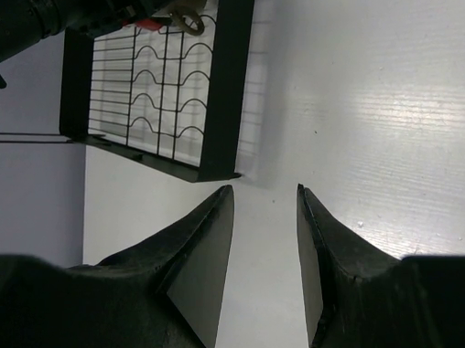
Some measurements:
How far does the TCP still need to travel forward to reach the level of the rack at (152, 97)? 0.319 m
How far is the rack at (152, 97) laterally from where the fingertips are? left 0.181 m
